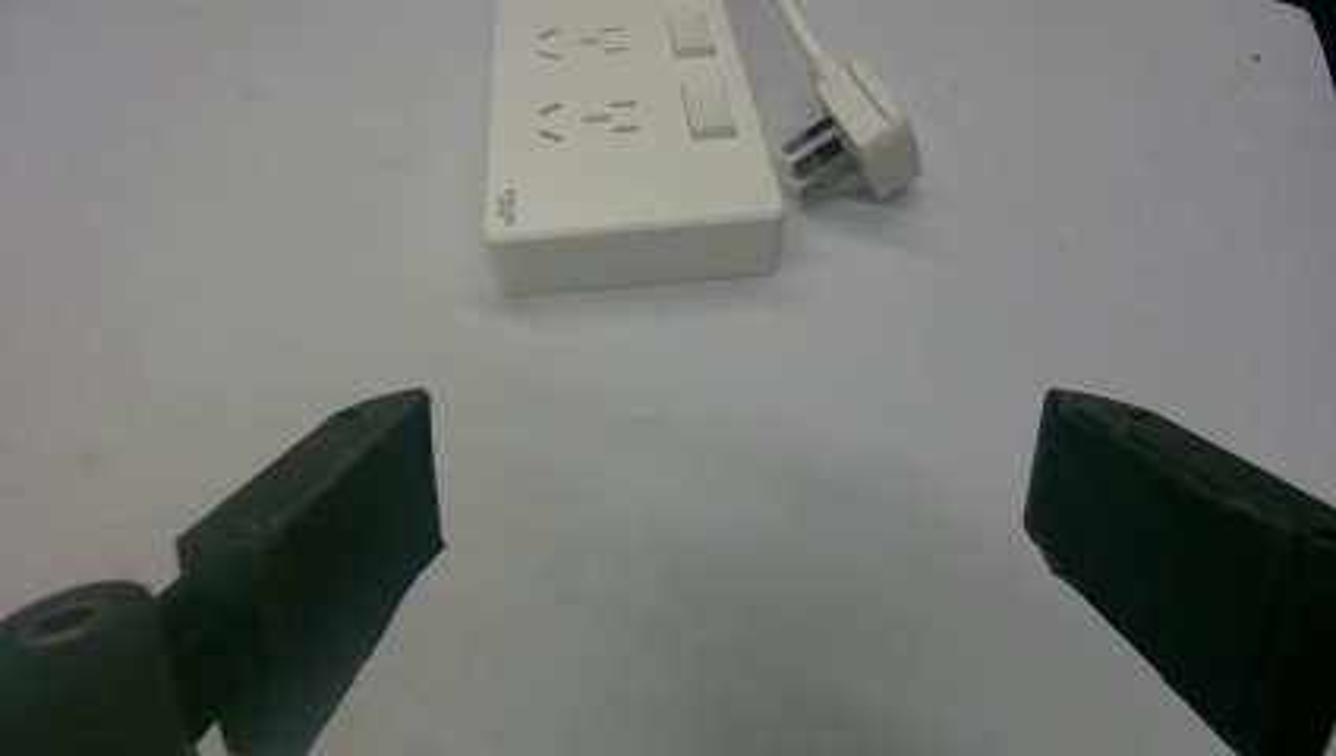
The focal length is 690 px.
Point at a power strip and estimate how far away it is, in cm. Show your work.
Position in the image: (631, 190)
Edge pixels: (489, 148), (764, 148)
Size in the image = 764 - 489 = 275 px
Real size ≈ 8.3 cm
Distance = focal length × real size / size in the image = 690 × 8.3 / 275 = 20.8 cm
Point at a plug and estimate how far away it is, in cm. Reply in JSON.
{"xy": [871, 149], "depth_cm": 20.4}
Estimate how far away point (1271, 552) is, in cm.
6.2
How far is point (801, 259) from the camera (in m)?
0.216
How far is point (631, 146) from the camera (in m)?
0.209
